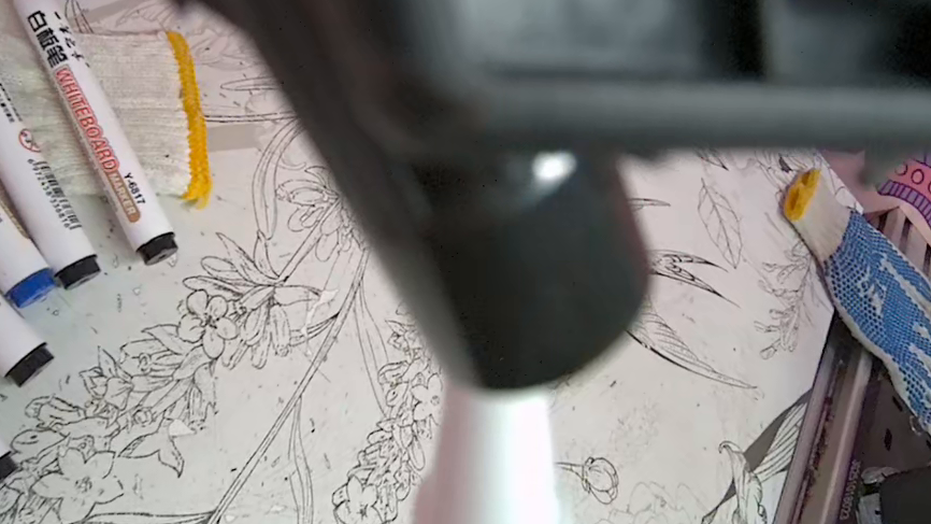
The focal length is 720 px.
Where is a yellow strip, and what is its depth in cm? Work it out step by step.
Pixel: (187, 68)
Edge pixels: (182, 38), (197, 204)
Size in the image = √((197 - 182)² + (204 - 38)²) = 167 px
True size ≈ 6.6 cm
Depth = focal length × true size / size in the image = 720 × 6.6 / 167 = 28.5 cm
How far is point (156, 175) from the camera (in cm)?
26.9
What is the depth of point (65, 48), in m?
0.256
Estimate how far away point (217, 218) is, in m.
0.285
